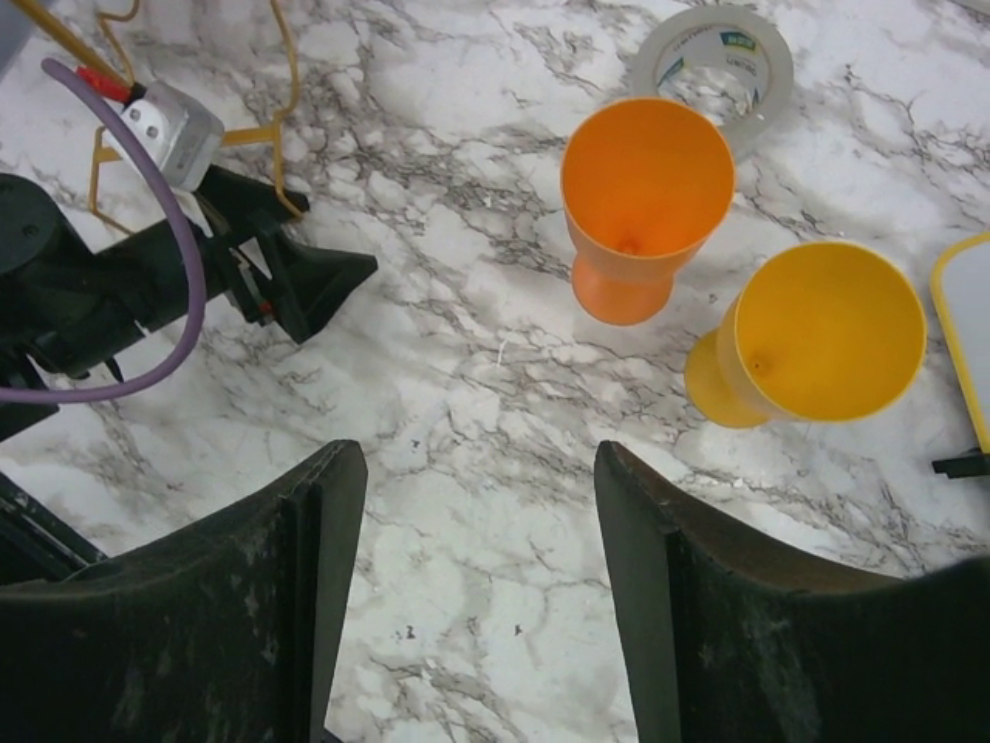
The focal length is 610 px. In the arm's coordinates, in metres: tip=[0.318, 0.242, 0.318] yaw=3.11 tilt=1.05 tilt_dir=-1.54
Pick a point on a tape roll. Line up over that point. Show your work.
Tape roll: at (720, 37)
Going straight down, the gripper lands at: (542, 473)
Gap right in the picture ≈ 0.139 m
Gap up in the picture ≈ 0.308 m
Picture right, in the arm's axes = (cos(yaw), sin(yaw)) = (cos(3.11), sin(3.11)) = (-1.000, 0.032)
Picture up, in the arm's axes = (-sin(yaw), cos(yaw)) = (-0.032, -1.000)
Move = gap right × picture right + gap up × picture up = 0.139 × (-1.000, 0.032) + 0.308 × (-0.032, -1.000) = (-0.149, -0.304) m
Goal = tip + move = (0.318, 0.242) + (-0.149, -0.304) = (0.169, -0.062) m
Distance to move = √((-0.149)² + (-0.304)²) = 0.339 m
Lined up already (within 0.02 m)? 0.339 ≥ 0.02, so no
